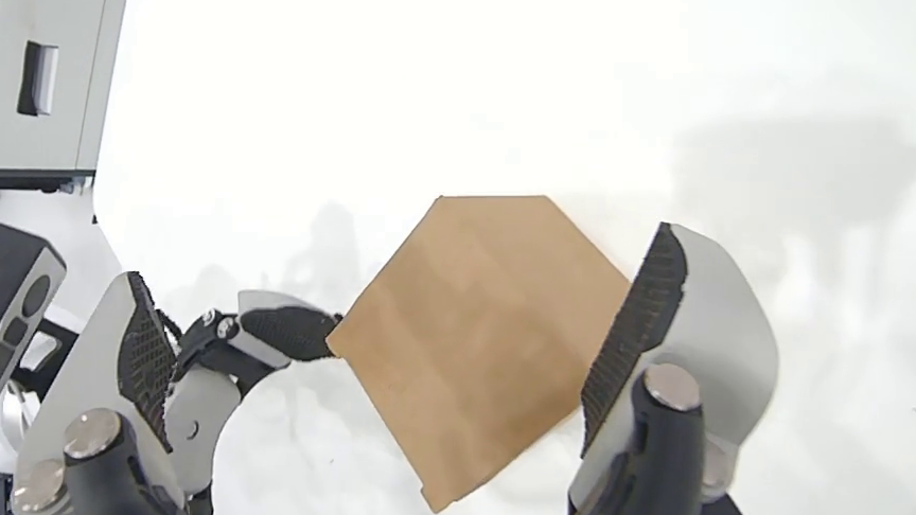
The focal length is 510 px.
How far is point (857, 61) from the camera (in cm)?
15.7
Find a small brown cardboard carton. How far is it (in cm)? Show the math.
Pixel: (475, 337)
Opposite edges: (395, 254), (557, 423)
Size in pixels = √((557 - 395)² + (423 - 254)²) = 234 px
Actual size ≈ 7.9 cm
Distance = focal length · actual size / size in pixels = 510 · 7.9 / 234 = 17.2 cm
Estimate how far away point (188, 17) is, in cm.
44.2
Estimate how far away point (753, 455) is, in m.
0.186
